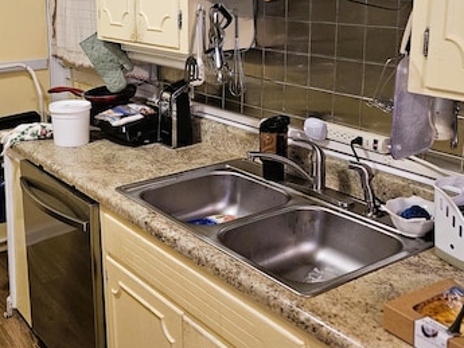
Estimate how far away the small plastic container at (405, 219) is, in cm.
150.5
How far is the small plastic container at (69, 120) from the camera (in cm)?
231.6
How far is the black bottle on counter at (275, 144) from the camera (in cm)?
192.5
